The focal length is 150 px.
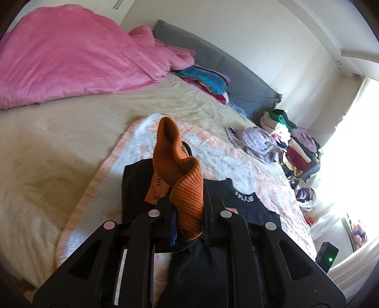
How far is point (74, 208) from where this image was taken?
0.17 m

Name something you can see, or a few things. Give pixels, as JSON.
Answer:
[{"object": "bed", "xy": [47, 147]}]

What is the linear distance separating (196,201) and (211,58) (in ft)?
6.73

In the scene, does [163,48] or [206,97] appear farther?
[206,97]

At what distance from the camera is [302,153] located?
4.950 ft

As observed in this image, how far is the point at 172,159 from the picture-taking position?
0.374 feet

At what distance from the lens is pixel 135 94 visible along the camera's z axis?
1.976ft

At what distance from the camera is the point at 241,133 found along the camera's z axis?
33.52 inches

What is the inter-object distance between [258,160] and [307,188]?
119.8 centimetres

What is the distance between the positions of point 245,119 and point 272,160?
0.91m

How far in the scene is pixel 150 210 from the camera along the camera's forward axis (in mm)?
80

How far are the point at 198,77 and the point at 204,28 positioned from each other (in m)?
0.98

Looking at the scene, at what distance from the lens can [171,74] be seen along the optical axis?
138.1 centimetres

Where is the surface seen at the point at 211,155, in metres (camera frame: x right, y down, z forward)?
(0.081, 0.014, 0.529)

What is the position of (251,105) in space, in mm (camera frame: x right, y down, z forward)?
(890, -654, 1865)

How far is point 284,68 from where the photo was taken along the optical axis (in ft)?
5.54

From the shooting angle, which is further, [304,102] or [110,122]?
[304,102]

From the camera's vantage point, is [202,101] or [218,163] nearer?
[218,163]
